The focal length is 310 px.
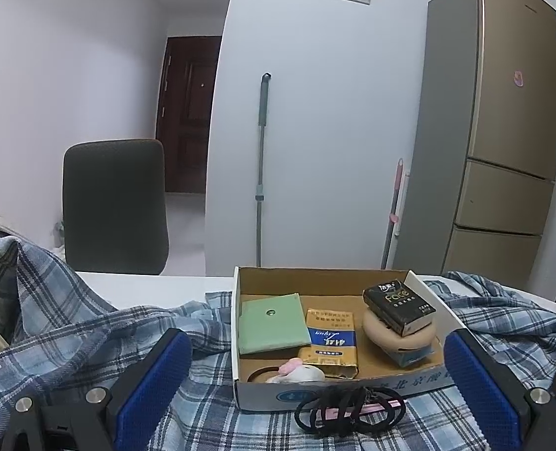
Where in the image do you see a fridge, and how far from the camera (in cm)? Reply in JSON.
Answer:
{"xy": [497, 131], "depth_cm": 83.5}

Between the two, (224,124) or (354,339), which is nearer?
(354,339)

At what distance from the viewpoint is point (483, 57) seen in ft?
2.473

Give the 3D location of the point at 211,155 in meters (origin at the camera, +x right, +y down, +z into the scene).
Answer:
(-0.307, -0.319, 1.337)

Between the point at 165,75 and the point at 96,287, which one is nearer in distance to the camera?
the point at 96,287

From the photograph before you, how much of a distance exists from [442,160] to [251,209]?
870mm

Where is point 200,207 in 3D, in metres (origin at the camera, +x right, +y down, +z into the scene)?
(-0.951, -0.219, 3.656)

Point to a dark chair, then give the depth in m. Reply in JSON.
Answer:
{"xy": [116, 205], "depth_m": 0.891}

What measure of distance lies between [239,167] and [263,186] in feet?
0.463

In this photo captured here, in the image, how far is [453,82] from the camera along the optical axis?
3.155ft

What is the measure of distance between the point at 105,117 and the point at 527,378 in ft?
10.347

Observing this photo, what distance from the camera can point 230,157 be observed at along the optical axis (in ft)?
4.411

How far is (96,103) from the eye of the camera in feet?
7.177

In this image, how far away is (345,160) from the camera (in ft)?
4.489

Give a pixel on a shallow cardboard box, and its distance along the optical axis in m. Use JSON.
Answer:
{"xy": [261, 396], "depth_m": 0.207}

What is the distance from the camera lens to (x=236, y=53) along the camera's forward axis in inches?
47.40

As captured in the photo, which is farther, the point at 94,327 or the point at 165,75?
the point at 165,75

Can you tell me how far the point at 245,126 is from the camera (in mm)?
1307

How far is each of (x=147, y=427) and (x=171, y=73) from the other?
429.3 centimetres

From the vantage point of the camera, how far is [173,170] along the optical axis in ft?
12.830

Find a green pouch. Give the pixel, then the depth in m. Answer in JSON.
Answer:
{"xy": [272, 323], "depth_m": 0.306}
